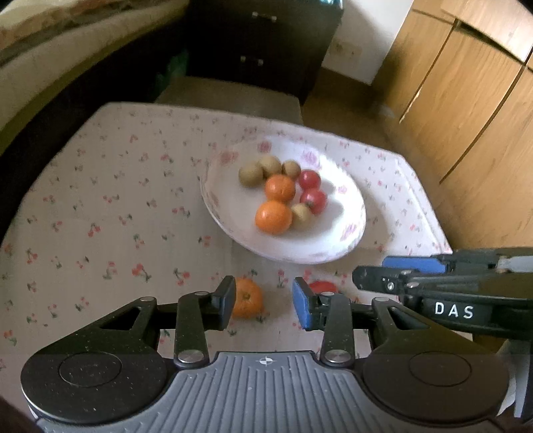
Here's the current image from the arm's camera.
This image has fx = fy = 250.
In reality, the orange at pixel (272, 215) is 3.4 centimetres wide.
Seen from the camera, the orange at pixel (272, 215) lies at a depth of 23.0 centimetres.
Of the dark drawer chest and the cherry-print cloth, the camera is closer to the cherry-print cloth.
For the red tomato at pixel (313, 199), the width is 2.9 centimetres.
